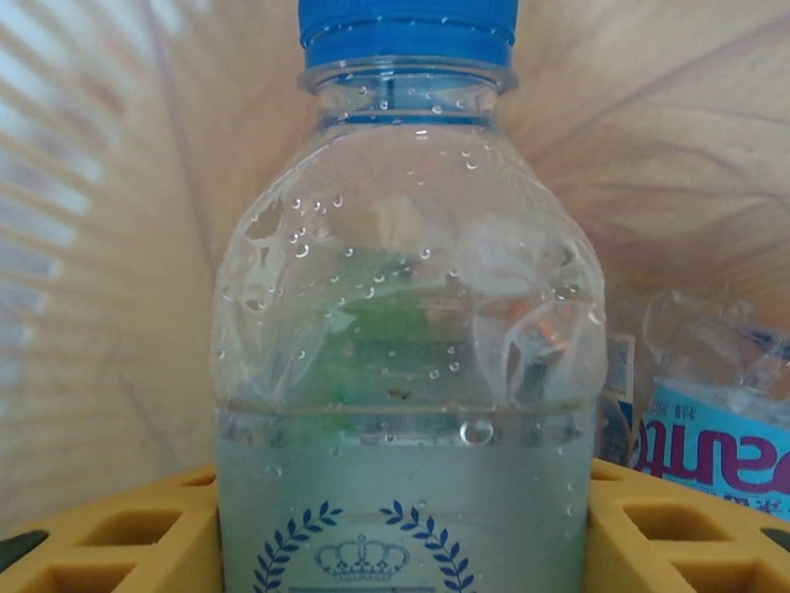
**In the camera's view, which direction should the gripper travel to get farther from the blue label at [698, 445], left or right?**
left

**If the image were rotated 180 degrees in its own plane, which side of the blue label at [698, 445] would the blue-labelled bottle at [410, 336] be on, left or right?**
right

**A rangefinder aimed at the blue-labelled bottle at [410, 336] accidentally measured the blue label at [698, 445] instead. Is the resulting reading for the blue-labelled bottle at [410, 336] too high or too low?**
too high

